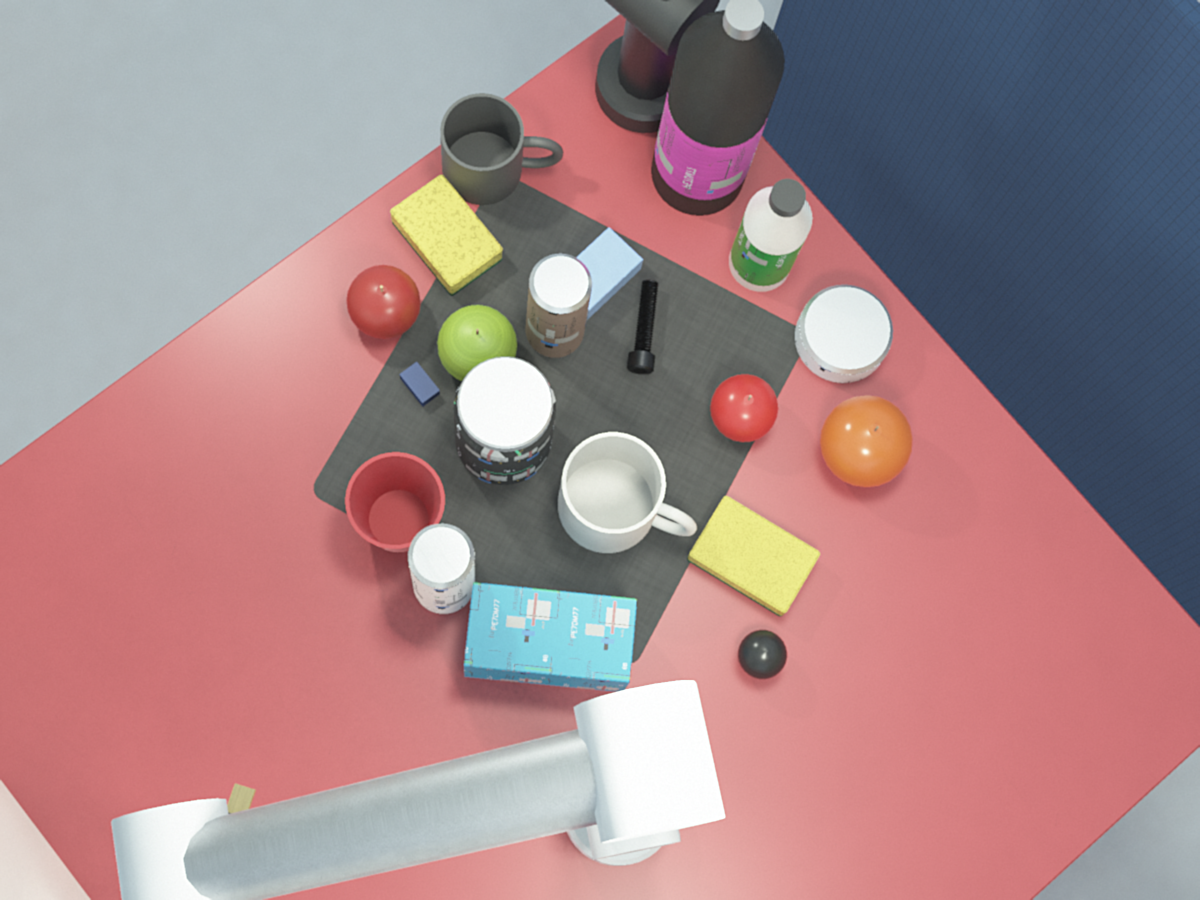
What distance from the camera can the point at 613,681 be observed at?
152.9 centimetres

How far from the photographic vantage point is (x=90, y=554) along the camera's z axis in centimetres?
159.3

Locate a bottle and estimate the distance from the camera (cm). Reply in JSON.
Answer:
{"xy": [770, 236], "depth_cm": 157.6}

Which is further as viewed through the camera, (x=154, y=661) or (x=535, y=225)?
(x=535, y=225)

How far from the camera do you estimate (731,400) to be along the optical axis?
1610 mm

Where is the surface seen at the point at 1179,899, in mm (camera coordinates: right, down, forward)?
(718, 557, 2282)

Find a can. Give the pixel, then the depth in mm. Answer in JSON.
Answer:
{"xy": [442, 568], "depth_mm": 1474}

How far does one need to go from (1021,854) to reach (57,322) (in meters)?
1.418

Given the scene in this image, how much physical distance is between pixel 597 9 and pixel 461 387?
3.790ft

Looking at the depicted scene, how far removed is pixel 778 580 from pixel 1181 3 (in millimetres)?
593

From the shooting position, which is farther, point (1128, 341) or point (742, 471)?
point (1128, 341)

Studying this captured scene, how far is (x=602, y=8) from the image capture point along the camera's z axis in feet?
8.306

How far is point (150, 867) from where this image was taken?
43.82 inches

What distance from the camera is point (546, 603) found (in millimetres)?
1538

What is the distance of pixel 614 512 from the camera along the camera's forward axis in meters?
1.628

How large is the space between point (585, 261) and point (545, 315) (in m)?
0.125

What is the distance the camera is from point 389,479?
1596mm

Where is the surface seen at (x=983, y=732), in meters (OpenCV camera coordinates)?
(0.334, 0.246, 1.605)
